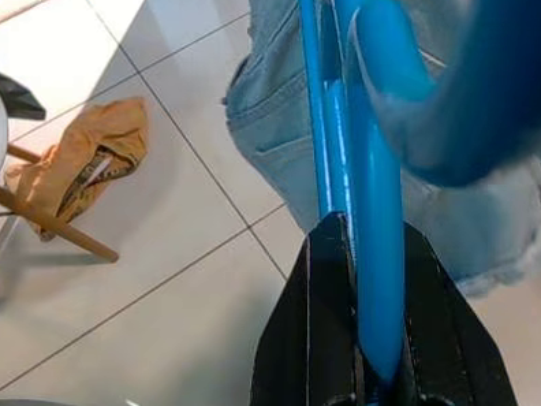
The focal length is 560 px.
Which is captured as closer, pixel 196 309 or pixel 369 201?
pixel 369 201

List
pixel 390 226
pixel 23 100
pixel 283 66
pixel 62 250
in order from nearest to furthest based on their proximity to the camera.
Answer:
pixel 390 226
pixel 283 66
pixel 23 100
pixel 62 250

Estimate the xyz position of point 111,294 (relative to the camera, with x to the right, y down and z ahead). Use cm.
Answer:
(-29.0, 16.6, 105.4)

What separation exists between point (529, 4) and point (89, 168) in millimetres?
1229

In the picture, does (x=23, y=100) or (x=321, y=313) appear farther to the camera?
(x=23, y=100)

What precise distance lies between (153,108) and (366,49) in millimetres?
1240

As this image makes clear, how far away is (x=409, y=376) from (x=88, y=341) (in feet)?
3.388

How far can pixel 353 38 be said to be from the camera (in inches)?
2.97

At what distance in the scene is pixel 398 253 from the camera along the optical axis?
0.225 feet

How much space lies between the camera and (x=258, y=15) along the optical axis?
213mm

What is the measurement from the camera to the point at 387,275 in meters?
0.068

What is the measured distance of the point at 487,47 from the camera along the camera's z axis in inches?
1.91

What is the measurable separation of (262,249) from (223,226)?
0.097 m

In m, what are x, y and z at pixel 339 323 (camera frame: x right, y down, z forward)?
(0.009, 0.015, 0.072)

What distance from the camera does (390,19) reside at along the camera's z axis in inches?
2.85

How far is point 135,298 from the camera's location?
1.038 m

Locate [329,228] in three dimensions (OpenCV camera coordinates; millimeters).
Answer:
(10, 4, 88)

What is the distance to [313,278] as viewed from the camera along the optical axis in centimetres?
7.8

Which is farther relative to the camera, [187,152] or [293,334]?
[187,152]

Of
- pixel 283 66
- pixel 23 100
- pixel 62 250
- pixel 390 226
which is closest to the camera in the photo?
pixel 390 226

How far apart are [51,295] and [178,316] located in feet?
0.863

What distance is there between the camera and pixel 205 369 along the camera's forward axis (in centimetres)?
94.1

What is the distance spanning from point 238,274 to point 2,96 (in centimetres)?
48.0
